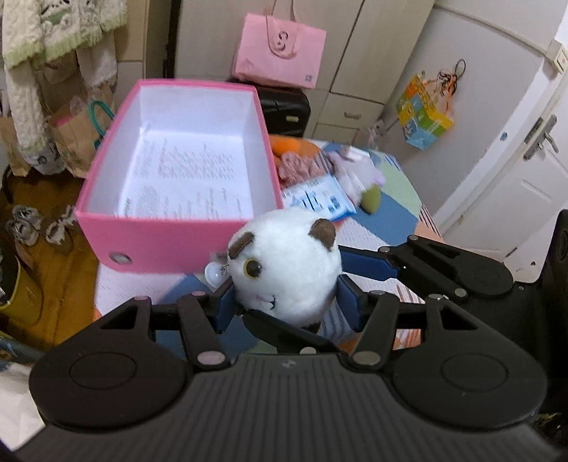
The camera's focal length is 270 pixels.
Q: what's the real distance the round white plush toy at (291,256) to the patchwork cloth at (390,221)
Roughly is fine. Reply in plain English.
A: About 38 cm apart.
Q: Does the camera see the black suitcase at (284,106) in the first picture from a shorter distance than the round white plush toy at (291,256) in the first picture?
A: No
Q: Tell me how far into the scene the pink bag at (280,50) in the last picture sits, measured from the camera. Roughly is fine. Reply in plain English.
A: About 84 cm.
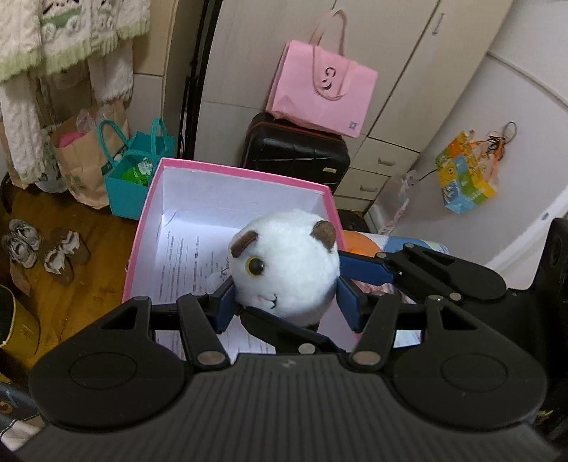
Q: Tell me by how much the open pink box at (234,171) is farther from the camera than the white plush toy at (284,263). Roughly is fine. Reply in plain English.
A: Something like 17 cm.
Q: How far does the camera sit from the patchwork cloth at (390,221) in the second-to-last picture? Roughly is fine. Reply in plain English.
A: 46 cm.
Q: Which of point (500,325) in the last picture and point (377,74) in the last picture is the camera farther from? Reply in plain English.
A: It's point (377,74) in the last picture.
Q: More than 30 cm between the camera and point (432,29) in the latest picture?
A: Yes
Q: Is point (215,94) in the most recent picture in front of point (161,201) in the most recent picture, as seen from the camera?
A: No
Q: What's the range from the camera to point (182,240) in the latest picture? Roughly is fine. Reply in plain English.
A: Looks like 33 cm.
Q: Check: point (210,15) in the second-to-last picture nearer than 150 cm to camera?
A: Yes
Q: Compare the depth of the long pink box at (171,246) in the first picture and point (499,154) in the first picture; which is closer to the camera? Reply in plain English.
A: The long pink box at (171,246) in the first picture, by the look of it.
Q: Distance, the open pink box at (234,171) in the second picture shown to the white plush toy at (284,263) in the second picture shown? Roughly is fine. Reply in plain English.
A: 20 cm
